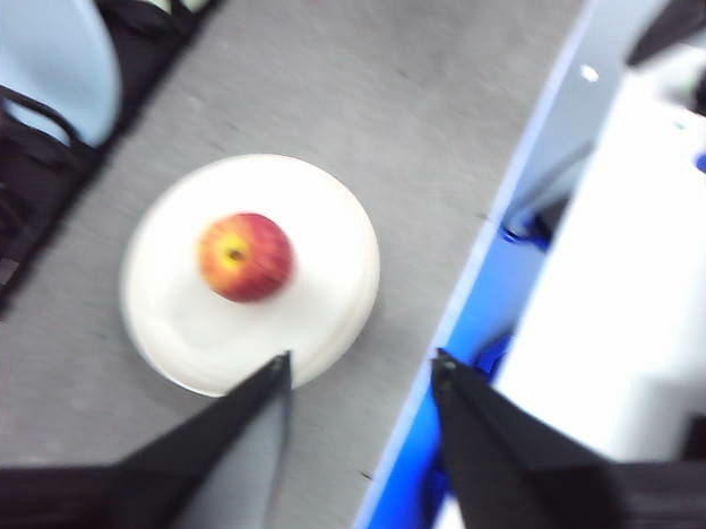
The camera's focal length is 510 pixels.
Tell me which of the point at (290,514) and the point at (204,150) is more distant from the lens.
A. the point at (290,514)
B. the point at (204,150)
-> B. the point at (204,150)
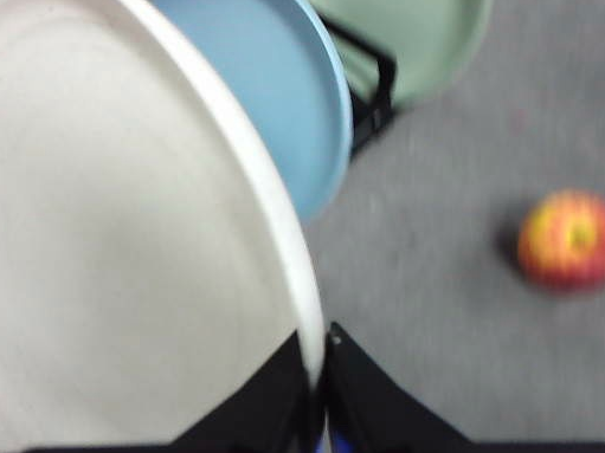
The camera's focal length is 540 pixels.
Tell me which of the point at (288,448) and the point at (497,75) is more distant from the lens.
A. the point at (288,448)
B. the point at (497,75)
-> B. the point at (497,75)
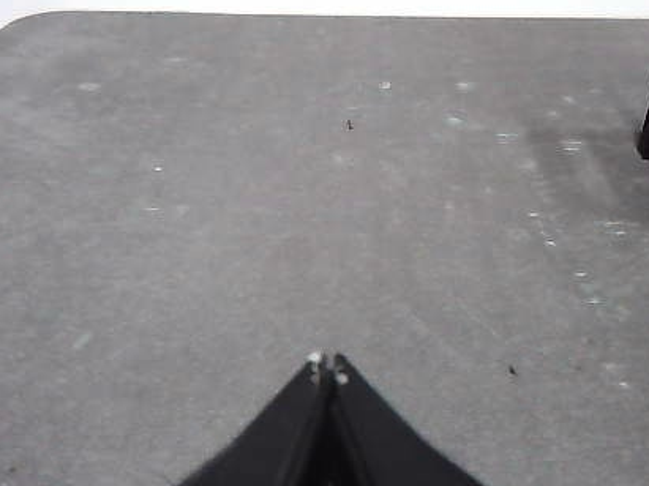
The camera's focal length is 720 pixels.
Tell me which of the point at (33,429) and the point at (458,332) is more distant from the lens.
A. the point at (458,332)
B. the point at (33,429)
-> A. the point at (458,332)
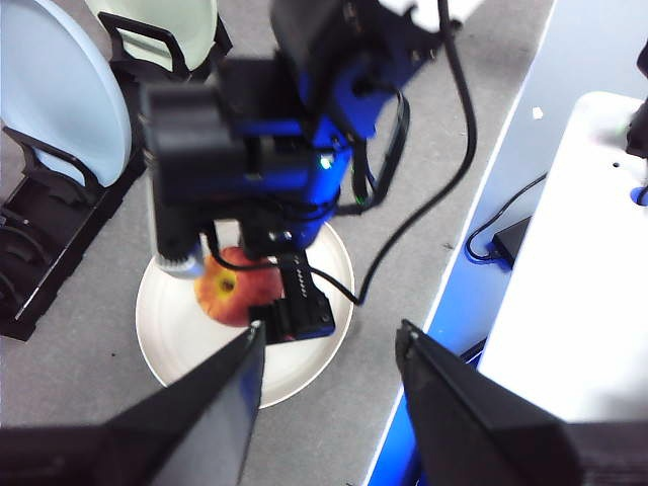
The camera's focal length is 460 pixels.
Tell me which of the point at (144,214) and the point at (527,261) is more distant from the lens.
A. the point at (144,214)
B. the point at (527,261)
-> A. the point at (144,214)
